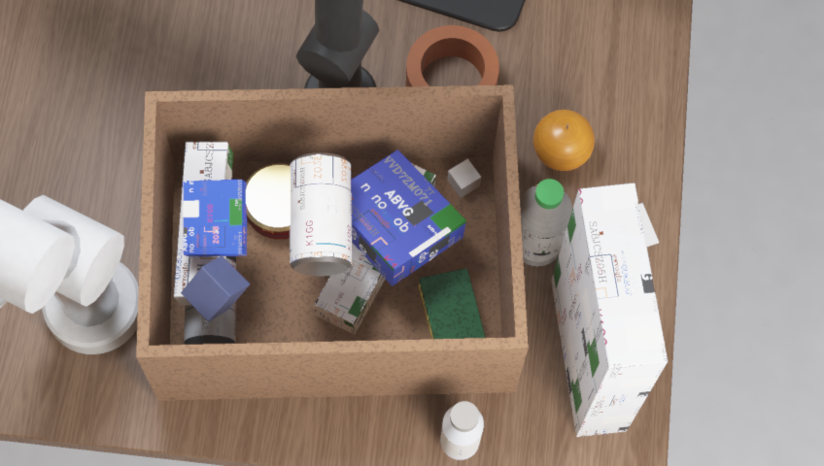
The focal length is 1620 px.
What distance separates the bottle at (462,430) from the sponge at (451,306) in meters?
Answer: 0.18 metres
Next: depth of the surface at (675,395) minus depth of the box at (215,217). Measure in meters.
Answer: 0.87 metres
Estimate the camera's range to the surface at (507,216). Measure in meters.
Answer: 1.72 metres
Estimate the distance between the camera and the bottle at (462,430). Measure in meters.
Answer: 1.69 metres
